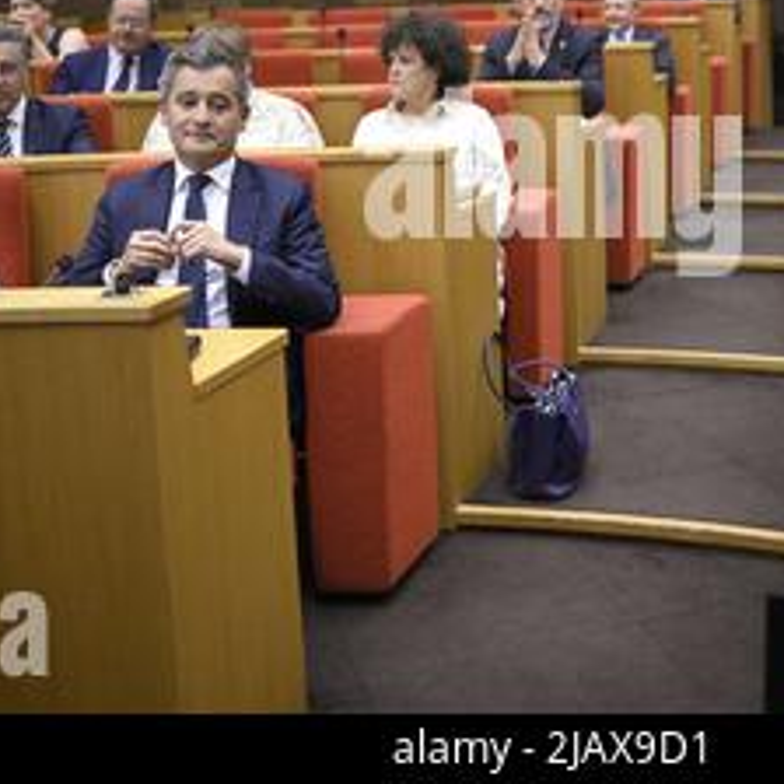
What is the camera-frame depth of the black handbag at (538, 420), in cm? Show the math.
Edge pixels: (501, 337), (526, 501)
Real span parallel to the image plane ≈ 37.1 cm
Span in the image = √((526 − 501)² + (501 − 337)²) = 166 px
Focal length ≈ 1390 px
Depth = focal length × real span ÷ span in the image = 1390 × 37.1 ÷ 166 = 310.7 cm
